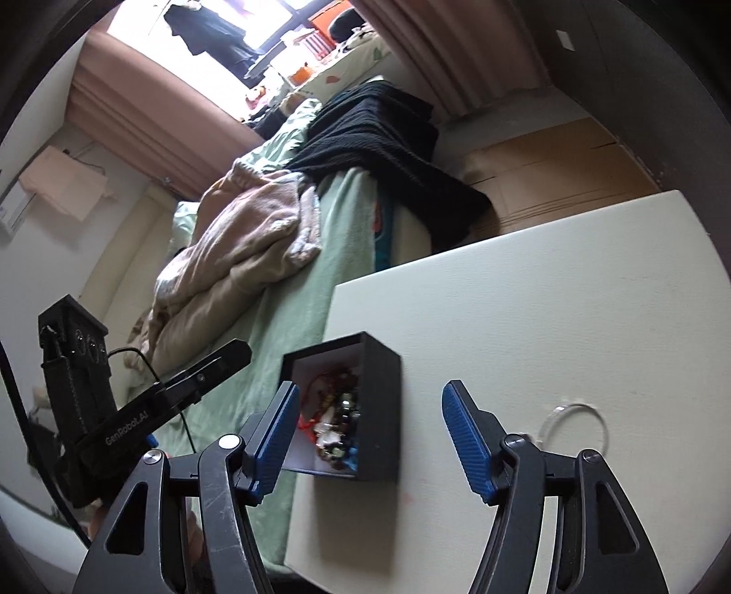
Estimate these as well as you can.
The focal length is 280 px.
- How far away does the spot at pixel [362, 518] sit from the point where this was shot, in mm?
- Looks like 197 millimetres.
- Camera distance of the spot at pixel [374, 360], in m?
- 0.22 metres from the camera.
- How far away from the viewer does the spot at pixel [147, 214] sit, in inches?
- Approximately 65 inches.
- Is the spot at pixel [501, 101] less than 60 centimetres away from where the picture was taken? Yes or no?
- No
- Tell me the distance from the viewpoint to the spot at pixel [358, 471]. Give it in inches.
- It's about 6 inches away.
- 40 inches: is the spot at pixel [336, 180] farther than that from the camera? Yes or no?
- No
